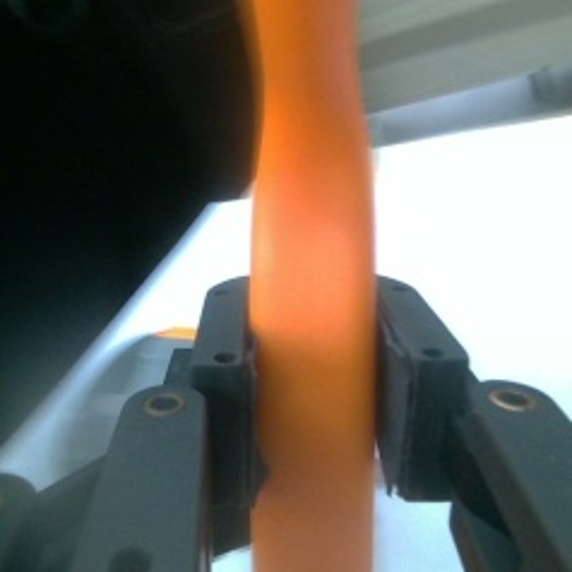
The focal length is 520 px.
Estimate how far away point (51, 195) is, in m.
1.09
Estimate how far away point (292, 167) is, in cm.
8.9
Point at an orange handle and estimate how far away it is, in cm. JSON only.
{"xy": [308, 181], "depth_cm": 8.9}
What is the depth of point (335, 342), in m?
0.09
